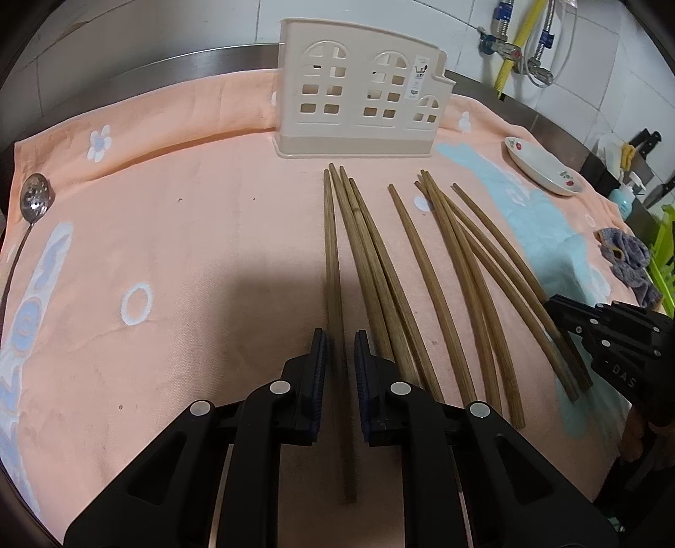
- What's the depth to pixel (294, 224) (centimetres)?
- 17.7 centimetres
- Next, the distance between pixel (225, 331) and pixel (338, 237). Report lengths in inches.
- 3.8 inches
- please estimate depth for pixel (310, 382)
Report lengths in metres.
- 0.080 metres
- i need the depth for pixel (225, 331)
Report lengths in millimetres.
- 121 millimetres
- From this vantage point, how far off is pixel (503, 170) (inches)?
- 13.1 inches
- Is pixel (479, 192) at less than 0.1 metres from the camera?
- no
